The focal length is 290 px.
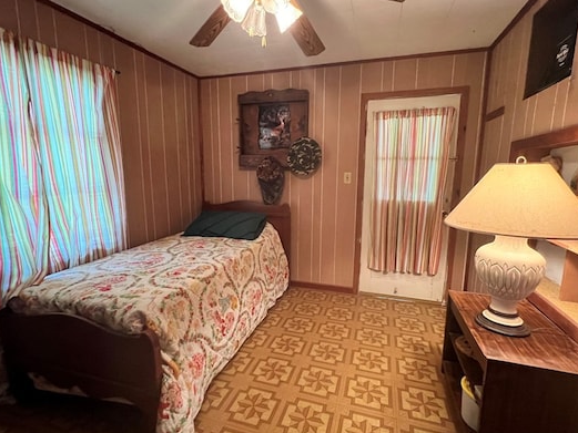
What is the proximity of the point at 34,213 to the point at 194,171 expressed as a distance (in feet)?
5.43

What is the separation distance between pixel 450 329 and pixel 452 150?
5.23 ft

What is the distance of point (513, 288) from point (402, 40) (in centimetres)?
198

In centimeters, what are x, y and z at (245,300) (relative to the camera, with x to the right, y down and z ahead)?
(-32, 63, 215)

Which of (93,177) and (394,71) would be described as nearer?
(93,177)

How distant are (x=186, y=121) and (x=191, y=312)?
7.27ft

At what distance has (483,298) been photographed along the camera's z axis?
161 centimetres

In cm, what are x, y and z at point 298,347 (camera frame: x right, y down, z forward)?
(7, 96, 212)

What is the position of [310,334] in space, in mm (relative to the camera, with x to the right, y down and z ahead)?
(167, 935, 2276)

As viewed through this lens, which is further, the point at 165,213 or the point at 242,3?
the point at 165,213

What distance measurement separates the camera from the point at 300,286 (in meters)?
3.19

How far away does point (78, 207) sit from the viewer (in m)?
1.94

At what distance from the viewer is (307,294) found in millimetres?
3038

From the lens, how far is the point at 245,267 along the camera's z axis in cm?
222

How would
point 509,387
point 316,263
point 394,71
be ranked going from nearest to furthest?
point 509,387 → point 394,71 → point 316,263

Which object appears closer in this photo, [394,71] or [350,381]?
[350,381]

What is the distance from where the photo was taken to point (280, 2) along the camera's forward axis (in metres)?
1.15

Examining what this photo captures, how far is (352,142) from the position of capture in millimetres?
2808

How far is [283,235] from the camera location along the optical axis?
3.05 m

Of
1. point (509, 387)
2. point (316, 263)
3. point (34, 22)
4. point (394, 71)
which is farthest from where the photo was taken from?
point (316, 263)

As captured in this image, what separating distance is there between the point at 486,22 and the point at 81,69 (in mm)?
2758

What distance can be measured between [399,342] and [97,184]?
2512 mm

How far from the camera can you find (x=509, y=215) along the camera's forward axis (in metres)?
1.11
